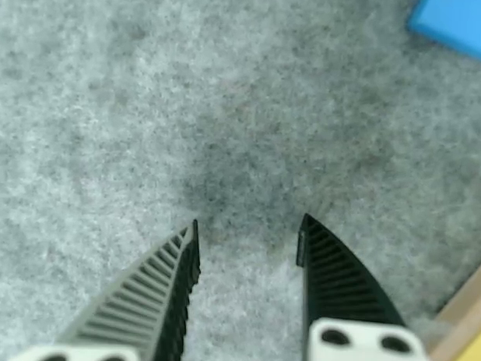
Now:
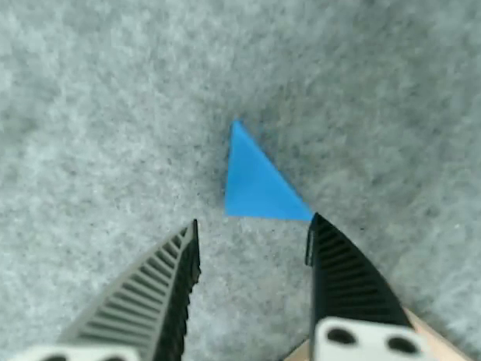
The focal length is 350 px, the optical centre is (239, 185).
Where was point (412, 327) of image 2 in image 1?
on the gripper
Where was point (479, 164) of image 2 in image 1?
out of view
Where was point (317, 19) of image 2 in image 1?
out of view
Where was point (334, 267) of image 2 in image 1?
on the gripper
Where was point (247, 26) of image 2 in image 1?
out of view
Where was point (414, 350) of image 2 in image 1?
on the gripper
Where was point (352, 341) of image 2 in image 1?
on the gripper
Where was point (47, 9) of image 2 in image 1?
out of view
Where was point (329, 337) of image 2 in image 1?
on the gripper
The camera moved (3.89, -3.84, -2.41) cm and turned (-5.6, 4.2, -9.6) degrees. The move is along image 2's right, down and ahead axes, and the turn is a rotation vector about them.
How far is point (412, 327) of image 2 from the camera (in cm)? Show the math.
Match in image 1: it moves with the camera, so can't triangulate
Depth ≈ 7.8 cm
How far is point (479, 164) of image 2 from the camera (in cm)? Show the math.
Match in image 1: out of view, so can't triangulate
Depth ≈ 12.5 cm
